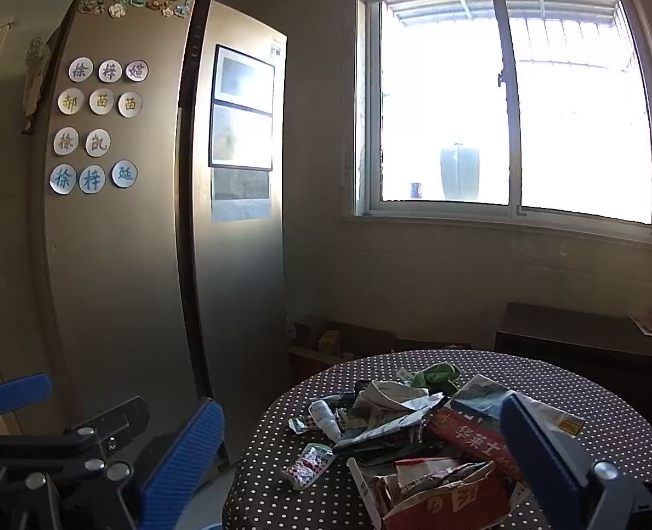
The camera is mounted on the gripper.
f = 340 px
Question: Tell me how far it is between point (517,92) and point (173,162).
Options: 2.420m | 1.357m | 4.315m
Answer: 1.357m

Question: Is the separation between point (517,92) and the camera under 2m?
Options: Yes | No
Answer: Yes

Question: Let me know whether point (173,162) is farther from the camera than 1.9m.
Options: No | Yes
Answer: No

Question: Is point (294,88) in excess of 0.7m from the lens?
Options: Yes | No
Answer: Yes

